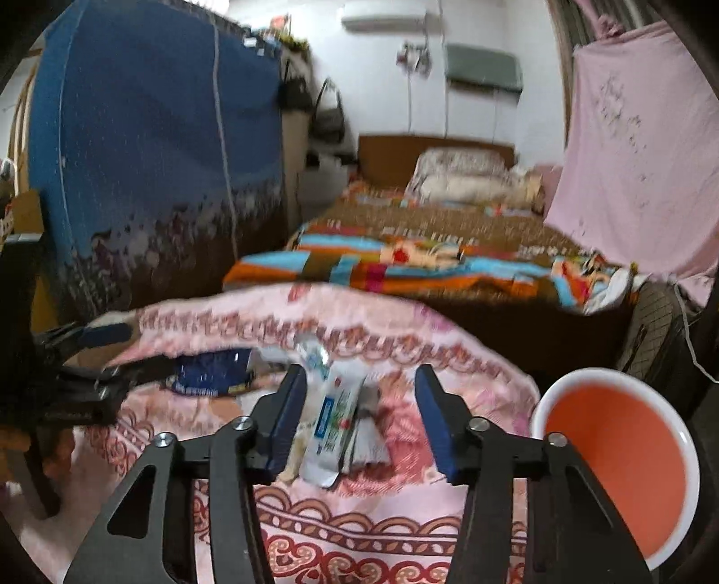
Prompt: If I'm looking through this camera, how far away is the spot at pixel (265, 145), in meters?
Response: It's about 1.40 m away.

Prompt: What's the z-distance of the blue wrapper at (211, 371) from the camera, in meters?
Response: Close to 0.20 m.

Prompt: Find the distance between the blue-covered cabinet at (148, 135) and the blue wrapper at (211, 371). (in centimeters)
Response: Approximately 95 cm.

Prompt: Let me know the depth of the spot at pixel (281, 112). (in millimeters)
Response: It's 1543 mm away.

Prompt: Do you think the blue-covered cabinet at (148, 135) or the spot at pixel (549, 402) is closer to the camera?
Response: It looks like the spot at pixel (549, 402) is nearer.

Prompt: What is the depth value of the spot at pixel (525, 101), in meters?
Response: 1.59 m, roughly.

